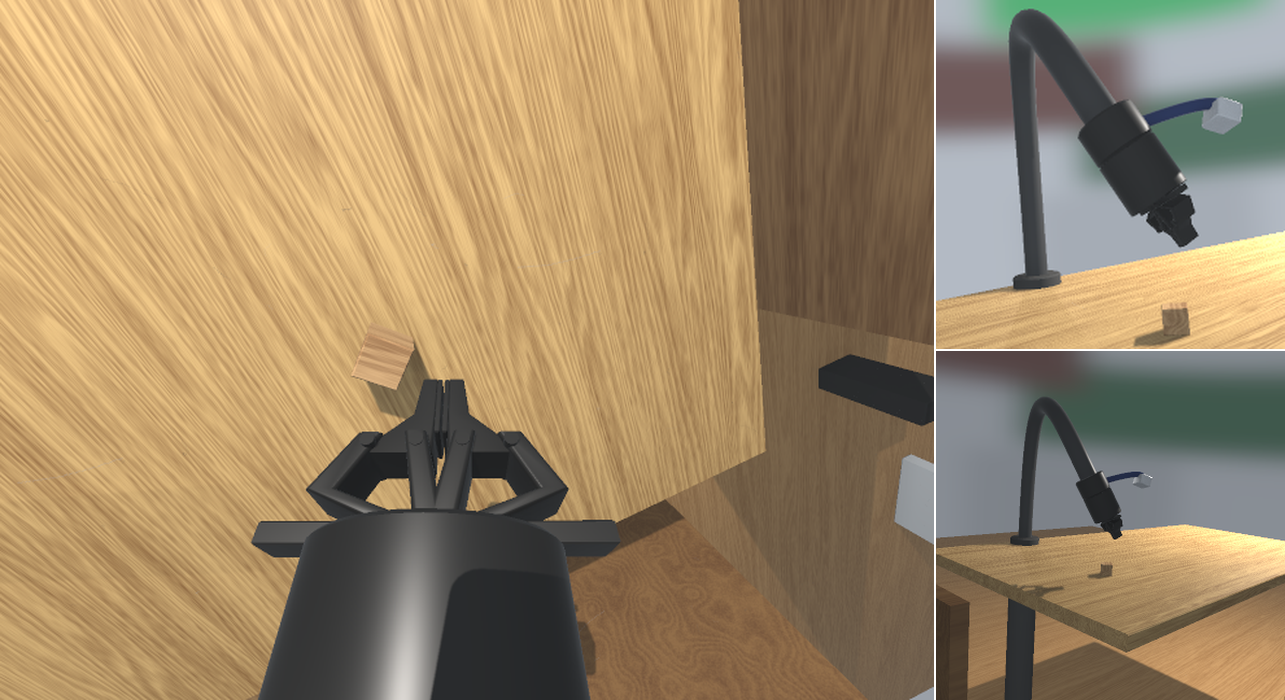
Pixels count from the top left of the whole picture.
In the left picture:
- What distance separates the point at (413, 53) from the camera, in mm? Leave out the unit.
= 176
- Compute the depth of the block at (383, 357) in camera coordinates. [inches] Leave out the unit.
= 7.7
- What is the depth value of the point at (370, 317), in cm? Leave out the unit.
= 21.4
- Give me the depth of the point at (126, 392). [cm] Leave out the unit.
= 20.1
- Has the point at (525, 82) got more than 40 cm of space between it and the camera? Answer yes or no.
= No
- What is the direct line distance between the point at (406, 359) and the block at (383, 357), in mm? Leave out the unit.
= 13
